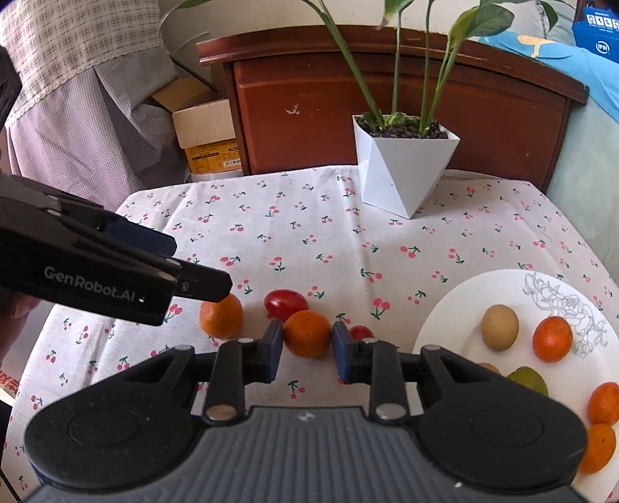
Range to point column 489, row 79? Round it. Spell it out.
twenty-three centimetres
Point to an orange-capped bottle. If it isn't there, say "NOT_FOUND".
NOT_FOUND
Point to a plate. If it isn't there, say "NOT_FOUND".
column 456, row 309
